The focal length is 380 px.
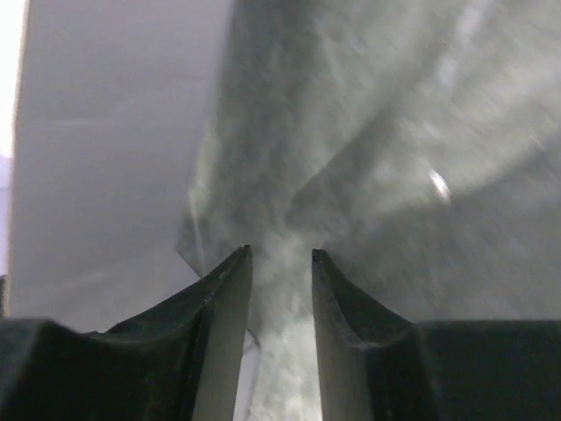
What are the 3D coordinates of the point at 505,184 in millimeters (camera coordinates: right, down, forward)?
(59, -7, 96)

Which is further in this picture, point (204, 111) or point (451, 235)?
point (204, 111)

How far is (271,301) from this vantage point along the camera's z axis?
18.4 cm

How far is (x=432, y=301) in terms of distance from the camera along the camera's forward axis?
0.388 feet

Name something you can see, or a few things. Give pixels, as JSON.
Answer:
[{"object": "lid", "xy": [110, 132]}]

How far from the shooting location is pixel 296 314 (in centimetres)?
17.2

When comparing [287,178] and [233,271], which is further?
[287,178]

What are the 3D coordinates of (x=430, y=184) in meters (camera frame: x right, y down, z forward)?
(0.045, -0.008, 0.112)

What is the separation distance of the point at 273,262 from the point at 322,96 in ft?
0.259

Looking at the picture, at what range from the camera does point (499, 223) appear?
0.324 ft

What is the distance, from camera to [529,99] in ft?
0.290

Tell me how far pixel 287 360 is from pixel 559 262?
12.9 cm

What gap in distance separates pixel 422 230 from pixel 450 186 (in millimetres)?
17

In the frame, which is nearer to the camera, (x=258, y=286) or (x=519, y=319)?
(x=519, y=319)

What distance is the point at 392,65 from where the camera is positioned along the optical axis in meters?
0.114

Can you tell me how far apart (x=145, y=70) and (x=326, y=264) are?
106mm

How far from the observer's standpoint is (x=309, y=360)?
0.170 m

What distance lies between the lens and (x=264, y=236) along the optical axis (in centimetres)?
17.9
